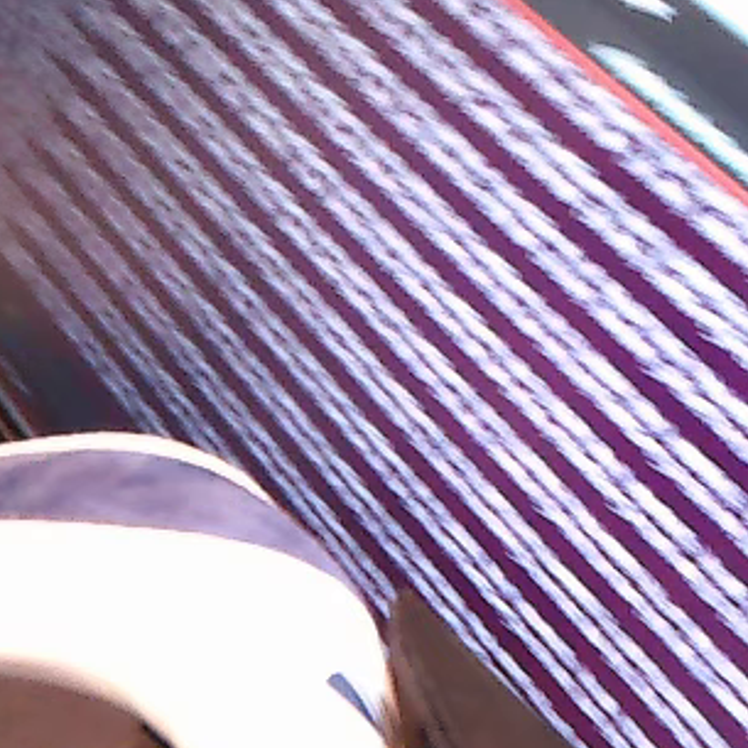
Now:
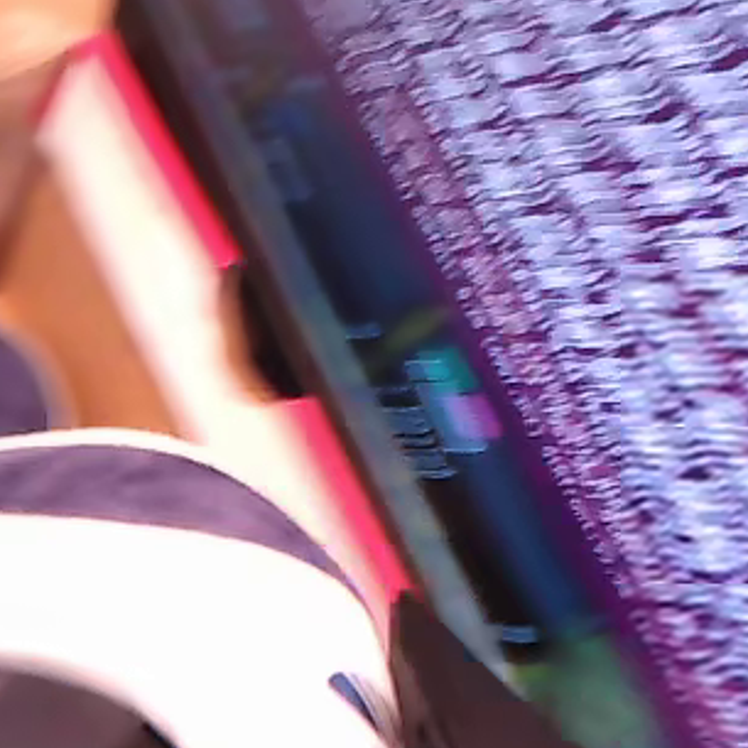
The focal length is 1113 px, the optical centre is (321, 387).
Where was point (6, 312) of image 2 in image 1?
out of view
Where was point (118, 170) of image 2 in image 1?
out of view
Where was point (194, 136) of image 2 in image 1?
out of view
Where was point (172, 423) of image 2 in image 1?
out of view
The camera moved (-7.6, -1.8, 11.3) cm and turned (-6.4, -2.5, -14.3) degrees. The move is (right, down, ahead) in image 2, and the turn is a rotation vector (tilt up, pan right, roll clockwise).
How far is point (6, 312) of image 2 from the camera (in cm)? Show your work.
Match in image 1: out of view, so can't triangulate
Depth by eye ≈ 36.9 cm
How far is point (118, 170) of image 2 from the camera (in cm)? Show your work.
Match in image 1: out of view, so can't triangulate
Depth by eye ≈ 32.1 cm
